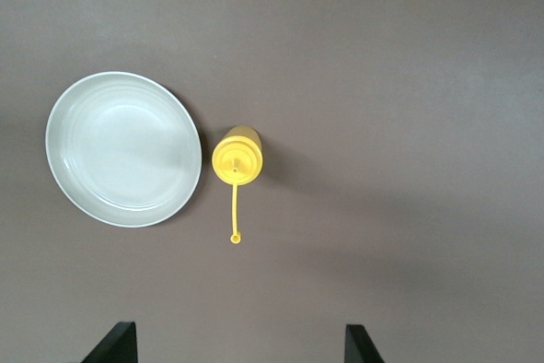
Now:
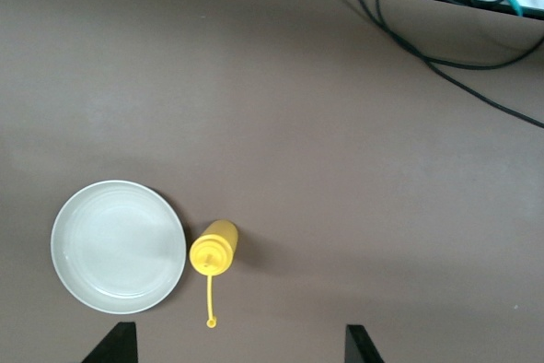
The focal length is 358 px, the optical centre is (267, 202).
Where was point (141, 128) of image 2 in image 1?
[146, 7]
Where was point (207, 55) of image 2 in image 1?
out of view
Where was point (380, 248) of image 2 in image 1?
[421, 166]
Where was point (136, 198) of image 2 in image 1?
[143, 96]
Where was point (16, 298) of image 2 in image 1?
[12, 207]
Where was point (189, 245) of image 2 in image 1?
[204, 154]
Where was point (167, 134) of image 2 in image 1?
[178, 15]
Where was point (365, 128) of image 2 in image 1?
[422, 18]
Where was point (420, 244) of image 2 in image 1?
[466, 164]
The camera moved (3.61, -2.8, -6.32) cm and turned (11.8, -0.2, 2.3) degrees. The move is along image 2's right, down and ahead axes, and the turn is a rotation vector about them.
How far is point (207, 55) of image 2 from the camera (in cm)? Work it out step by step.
In image 1: out of view, so can't triangulate
Estimated depth ≈ 51.9 cm
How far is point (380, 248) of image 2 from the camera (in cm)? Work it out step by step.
In image 1: (421, 166)
Lens distortion: small
Without the rotation = (421, 166) rotated by (-11.8, 0.2, -2.3) degrees = (422, 234)
Parallax in x = 422 - 380 = 42 px
Pixels from centre = 422 - 267 = 155 px
Depth = (focal length · move right - pixels from centre · move ahead) / parallax = (358 · 3.61 - 155 · (-6.32)) / 42 = (1292.38 - (-979.6)) / 42 = 2271.98 / 42 = 54.1 cm
